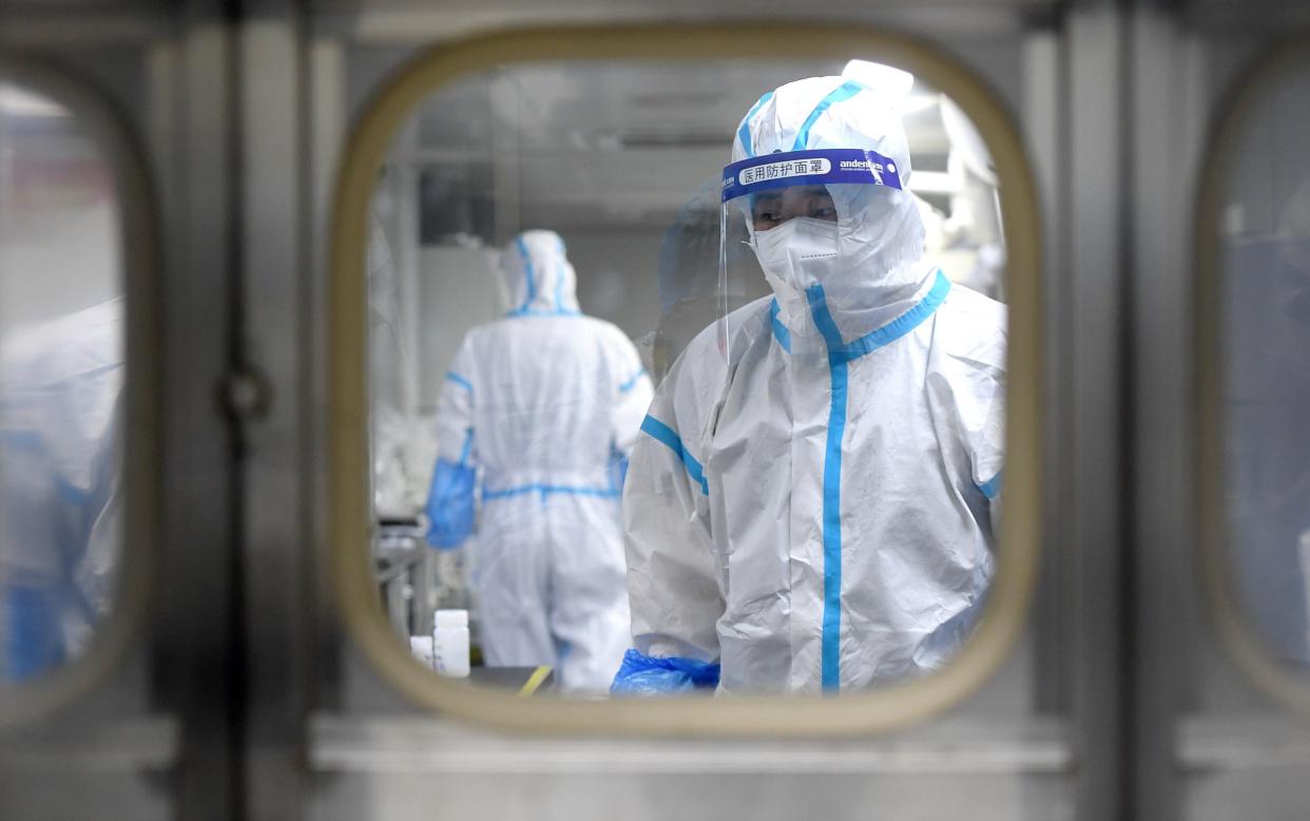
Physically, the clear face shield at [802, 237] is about 1.0 feet in length.
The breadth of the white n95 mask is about 0.3 feet.
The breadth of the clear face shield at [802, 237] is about 0.7 feet.
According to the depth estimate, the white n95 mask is 7.7 feet from the camera.
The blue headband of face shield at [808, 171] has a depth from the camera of 7.6 feet.
